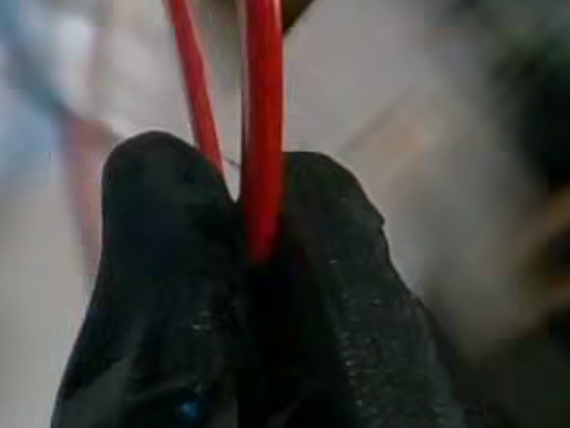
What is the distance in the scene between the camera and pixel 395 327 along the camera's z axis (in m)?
0.067

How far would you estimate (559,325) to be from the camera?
878mm

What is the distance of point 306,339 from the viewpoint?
0.066 metres

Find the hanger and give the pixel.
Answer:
[251, 6]

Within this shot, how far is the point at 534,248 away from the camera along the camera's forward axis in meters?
0.894

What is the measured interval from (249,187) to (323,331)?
0.019 m

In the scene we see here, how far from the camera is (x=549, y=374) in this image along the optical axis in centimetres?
88.8

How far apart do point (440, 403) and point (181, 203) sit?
0.028 meters

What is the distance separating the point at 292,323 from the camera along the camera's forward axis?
6.8 cm

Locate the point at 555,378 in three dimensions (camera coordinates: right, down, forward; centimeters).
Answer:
(27.6, 16.7, 88.8)

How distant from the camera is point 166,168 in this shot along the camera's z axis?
0.259 feet

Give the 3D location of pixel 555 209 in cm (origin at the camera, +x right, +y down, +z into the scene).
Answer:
(29.1, -0.8, 91.0)

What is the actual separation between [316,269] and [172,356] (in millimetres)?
16

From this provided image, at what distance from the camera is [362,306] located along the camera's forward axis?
0.068m
